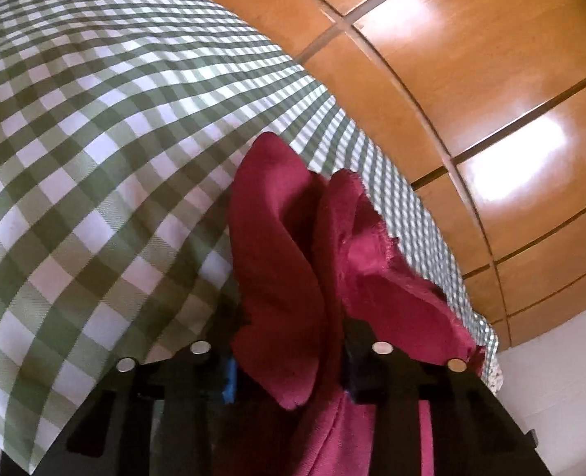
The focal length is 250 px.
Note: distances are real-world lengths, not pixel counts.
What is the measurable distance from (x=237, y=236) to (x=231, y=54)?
25.8 centimetres

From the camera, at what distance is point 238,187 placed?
135 millimetres

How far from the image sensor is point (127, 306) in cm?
8.2

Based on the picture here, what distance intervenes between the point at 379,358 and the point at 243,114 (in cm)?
20.3

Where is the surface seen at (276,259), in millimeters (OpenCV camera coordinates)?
(-7, 9, 115)

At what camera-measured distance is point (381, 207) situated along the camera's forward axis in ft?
1.148

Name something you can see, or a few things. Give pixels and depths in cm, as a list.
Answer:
- bed (86,161): 8.4 cm

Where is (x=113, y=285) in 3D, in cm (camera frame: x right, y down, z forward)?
(-7.0, 1.8, 8.1)

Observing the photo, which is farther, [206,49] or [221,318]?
[206,49]

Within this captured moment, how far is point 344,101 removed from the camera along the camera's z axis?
1.542 ft

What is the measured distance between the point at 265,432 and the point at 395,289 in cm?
15.9

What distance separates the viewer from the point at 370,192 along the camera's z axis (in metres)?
0.346

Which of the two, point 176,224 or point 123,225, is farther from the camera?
point 176,224

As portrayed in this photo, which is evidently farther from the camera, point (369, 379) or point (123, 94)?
point (123, 94)

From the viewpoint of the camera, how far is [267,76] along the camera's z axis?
0.280 meters

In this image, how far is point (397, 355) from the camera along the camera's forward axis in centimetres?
7.7

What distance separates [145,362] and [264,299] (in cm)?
5.8

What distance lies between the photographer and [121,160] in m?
0.101
